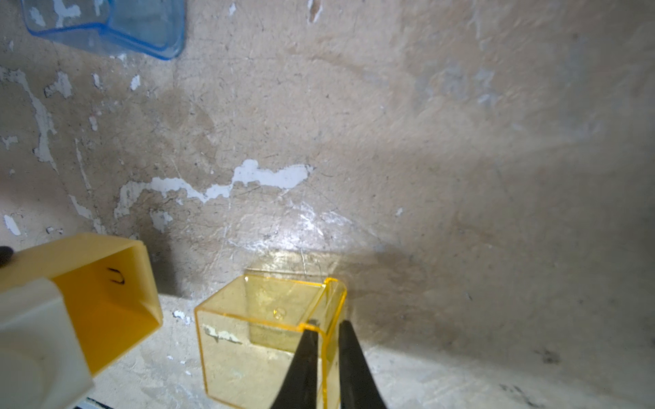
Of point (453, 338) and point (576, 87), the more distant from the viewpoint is point (453, 338).
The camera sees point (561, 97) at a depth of 7.8 cm.
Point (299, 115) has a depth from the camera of 10.2 cm.
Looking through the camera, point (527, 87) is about 8.0 cm away.
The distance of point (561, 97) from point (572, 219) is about 4.1 cm.
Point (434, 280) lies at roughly 9.9 cm from the camera.
